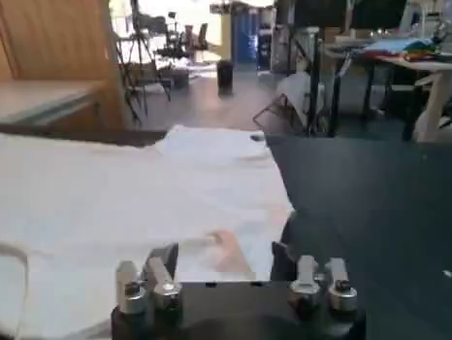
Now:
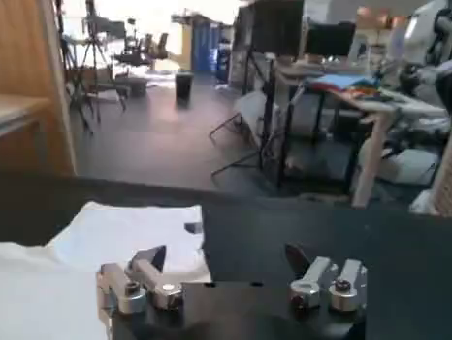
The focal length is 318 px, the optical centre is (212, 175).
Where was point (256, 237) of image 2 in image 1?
[314, 162]
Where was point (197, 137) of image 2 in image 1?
[241, 121]
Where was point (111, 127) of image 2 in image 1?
[158, 117]
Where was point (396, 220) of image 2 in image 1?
out of view
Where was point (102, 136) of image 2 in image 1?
[150, 126]
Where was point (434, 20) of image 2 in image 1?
out of view
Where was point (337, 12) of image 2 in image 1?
out of view
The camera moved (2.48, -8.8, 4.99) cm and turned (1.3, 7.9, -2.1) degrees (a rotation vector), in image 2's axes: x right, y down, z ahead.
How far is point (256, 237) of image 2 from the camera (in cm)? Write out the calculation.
Match in image 1: (314, 162)
Lens distortion: small
Corrected for the turn = (314, 162) rotated by (-1.3, -7.9, 2.1) degrees = (268, 172)
Disparity in y = 172 − 237 = -65 px
Pixels from centre = 172 − 175 = -3 px
Depth = (focal length × move down − pixels from centre × move ahead) ÷ disparity = (318 × (-8.8) − (-3) × 4.99) ÷ (-65) = (-2798.4 − (-14.97)) ÷ (-65) = -2783.43 ÷ (-65) = 42.8 cm
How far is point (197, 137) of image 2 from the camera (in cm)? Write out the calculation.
Match in image 1: (241, 121)
Lens distortion: small
Corrected for the turn = (241, 121) rotated by (-1.3, -7.9, 2.1) degrees = (199, 129)
Disparity in y = 129 − 137 = -8 px, too small to triangulate
Estimated depth ≈ 349.8 cm
